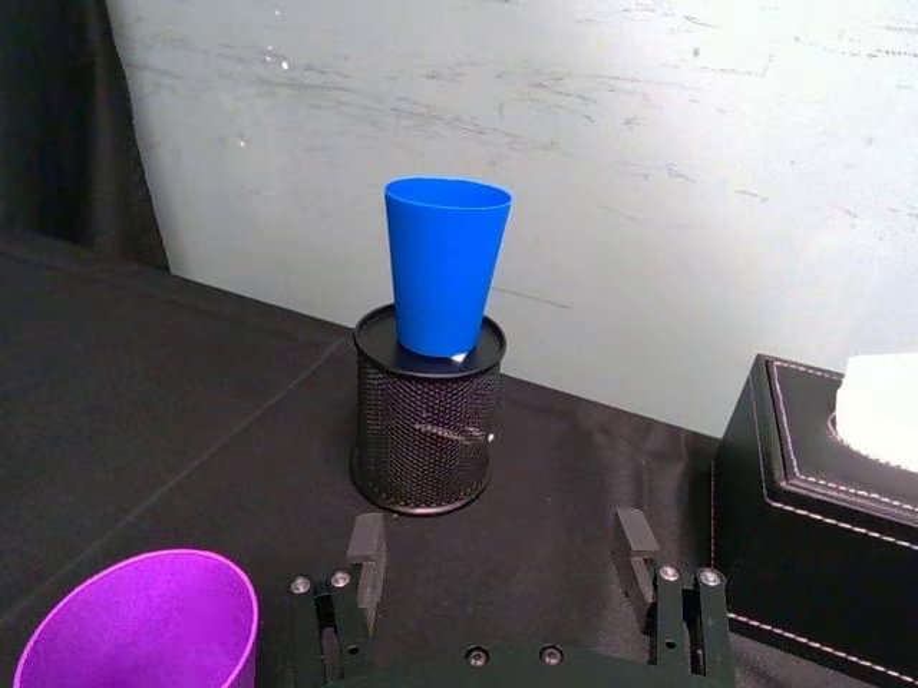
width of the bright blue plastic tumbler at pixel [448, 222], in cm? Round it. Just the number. 5
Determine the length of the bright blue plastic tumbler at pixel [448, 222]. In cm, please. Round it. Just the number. 9
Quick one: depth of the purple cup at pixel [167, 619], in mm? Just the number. 221
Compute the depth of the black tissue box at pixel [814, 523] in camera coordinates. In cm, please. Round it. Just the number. 23
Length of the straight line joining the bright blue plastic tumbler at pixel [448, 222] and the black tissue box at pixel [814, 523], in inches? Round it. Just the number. 8
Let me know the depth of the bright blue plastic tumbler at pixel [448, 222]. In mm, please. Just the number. 250
